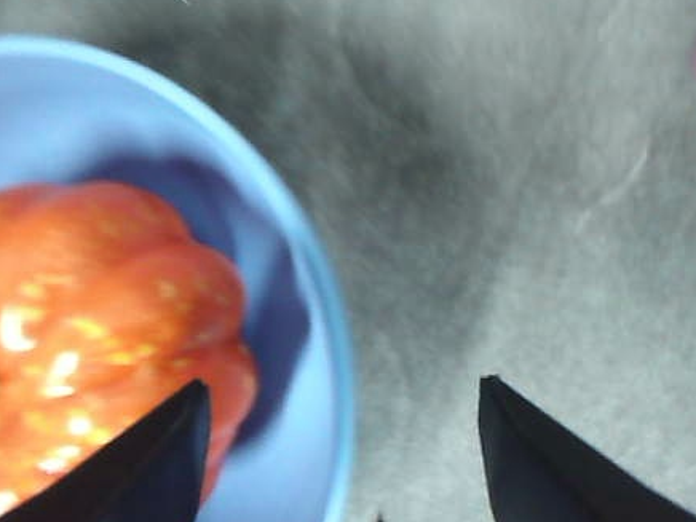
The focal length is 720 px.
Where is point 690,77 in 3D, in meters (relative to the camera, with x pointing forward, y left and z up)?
(0.158, -0.075, 0.040)

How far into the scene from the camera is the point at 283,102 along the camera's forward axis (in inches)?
7.06

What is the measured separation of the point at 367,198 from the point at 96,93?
0.067 metres

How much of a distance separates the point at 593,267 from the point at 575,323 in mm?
13

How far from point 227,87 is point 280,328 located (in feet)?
0.207

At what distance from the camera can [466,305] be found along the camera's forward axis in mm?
172

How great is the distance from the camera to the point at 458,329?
0.568ft

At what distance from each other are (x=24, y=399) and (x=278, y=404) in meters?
0.059

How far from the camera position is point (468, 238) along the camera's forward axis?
171mm

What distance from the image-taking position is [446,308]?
174 mm

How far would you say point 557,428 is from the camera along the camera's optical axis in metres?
0.103

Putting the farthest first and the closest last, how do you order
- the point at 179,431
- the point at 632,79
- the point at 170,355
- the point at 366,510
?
the point at 366,510, the point at 632,79, the point at 170,355, the point at 179,431

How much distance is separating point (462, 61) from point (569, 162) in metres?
0.034

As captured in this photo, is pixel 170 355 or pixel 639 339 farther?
pixel 639 339

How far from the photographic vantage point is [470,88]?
169 mm

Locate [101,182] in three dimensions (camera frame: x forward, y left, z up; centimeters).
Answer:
(15.3, 5.3, 1.7)

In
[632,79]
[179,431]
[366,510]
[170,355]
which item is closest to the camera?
[179,431]

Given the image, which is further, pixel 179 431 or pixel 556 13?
pixel 556 13

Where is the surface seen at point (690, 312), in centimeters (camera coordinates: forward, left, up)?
(16.1, -7.6, -1.1)

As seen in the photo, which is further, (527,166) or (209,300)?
(527,166)

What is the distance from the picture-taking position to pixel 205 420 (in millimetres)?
121

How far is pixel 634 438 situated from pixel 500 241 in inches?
2.09

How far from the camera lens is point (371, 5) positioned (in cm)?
17.3
